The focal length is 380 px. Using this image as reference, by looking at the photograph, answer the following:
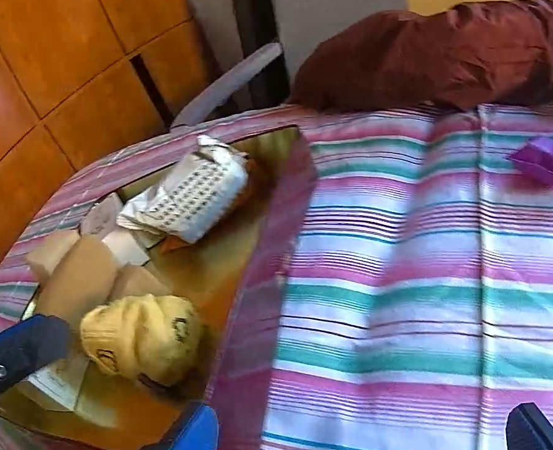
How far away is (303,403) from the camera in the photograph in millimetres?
184

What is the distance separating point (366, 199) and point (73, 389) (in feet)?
0.94

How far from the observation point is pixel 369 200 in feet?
0.95

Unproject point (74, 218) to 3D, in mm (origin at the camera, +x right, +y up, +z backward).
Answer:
(-356, 27, -602)

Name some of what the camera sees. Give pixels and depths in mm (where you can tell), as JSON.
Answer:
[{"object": "tray", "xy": [271, 186]}, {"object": "dark red quilt", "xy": [518, 50], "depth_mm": 284}, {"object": "sock", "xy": [144, 337], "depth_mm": 203}]

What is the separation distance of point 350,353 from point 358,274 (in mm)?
58

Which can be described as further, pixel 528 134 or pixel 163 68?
pixel 163 68

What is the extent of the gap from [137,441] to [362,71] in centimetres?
37.4

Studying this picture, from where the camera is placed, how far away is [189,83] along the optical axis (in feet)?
4.48

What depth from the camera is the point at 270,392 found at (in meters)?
0.20

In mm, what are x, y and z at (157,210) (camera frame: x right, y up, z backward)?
(-97, 14, -300)

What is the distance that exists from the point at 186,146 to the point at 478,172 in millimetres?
429

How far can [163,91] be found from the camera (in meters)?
1.27

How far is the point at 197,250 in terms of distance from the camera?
0.34 meters

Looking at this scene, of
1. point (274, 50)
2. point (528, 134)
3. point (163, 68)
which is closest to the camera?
point (528, 134)

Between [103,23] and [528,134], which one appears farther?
[103,23]

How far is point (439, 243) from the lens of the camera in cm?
22.7

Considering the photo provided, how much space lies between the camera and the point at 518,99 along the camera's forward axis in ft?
1.04
